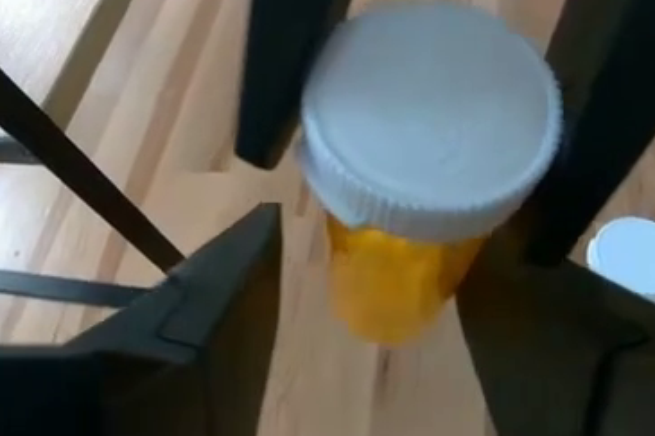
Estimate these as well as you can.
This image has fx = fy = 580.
[request] I'd like to know the width of the white cap at (433, 103).
[reply] 0.026 m
[request] the depth at the white cap at (433, 103)?
[reply] 0.061 m
